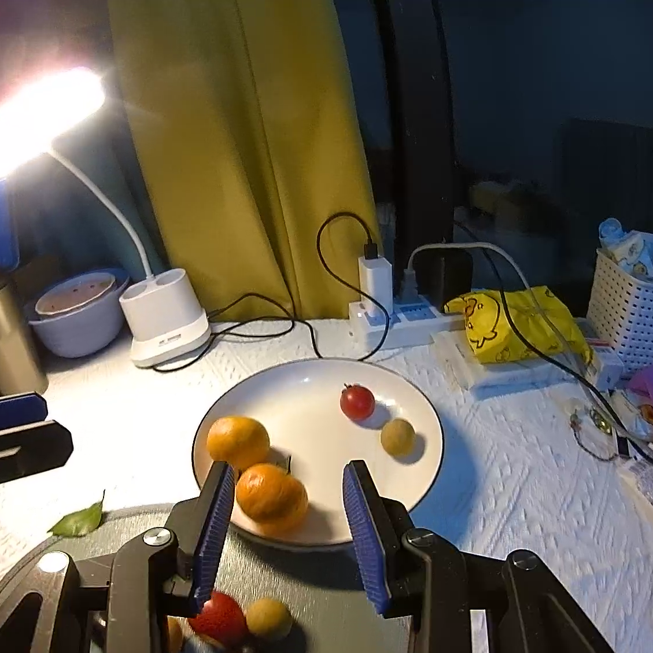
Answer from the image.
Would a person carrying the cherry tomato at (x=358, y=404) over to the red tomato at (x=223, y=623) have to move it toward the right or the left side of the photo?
Left
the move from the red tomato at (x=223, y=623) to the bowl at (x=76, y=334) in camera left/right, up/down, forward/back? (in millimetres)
Left 229 mm, up 177 mm, forward 236 mm
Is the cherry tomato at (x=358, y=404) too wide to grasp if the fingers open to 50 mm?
No
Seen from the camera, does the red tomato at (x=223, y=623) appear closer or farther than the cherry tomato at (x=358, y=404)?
Closer
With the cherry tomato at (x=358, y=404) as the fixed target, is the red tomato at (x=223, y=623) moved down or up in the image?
Up
